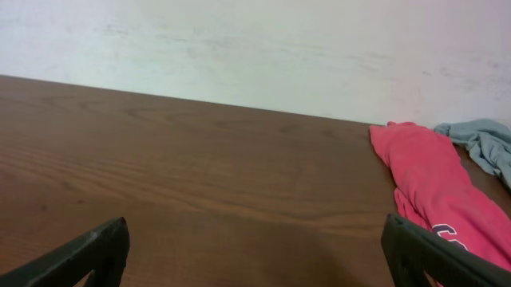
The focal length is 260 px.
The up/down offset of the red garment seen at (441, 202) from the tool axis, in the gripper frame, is 13.5 centimetres down.
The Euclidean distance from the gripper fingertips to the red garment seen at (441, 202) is 33.6 centimetres.
